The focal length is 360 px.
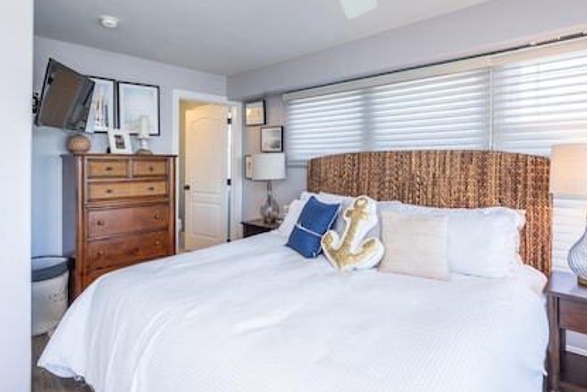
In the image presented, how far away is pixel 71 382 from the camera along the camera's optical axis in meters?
2.30

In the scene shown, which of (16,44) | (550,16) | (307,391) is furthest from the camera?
(550,16)

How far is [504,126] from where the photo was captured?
259 cm

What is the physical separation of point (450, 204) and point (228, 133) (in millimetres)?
2940

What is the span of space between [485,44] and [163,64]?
126 inches

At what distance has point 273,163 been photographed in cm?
389

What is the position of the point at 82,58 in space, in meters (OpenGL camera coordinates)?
(-2.05, 1.34, -3.38)

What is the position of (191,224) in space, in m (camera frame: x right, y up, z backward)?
(-1.51, -0.39, -5.40)

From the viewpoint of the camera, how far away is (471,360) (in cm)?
125

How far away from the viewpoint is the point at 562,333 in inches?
85.2

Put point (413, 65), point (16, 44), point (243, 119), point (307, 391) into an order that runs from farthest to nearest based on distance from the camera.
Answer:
point (243, 119), point (413, 65), point (16, 44), point (307, 391)

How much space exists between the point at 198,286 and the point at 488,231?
1.66 metres

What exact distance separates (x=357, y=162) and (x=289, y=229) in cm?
90

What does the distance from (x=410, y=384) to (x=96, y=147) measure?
354cm

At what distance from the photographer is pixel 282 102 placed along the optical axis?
4.19 metres

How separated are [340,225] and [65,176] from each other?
2.53m

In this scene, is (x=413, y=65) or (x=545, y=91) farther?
(x=413, y=65)

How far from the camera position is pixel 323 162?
358 centimetres

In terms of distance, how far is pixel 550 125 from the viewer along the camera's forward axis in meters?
2.41

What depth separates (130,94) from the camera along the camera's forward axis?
3729 millimetres

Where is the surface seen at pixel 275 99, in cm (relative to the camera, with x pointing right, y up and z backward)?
(-23, 117, -429)

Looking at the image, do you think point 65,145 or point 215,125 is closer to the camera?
point 65,145

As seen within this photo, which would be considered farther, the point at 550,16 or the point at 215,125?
the point at 215,125
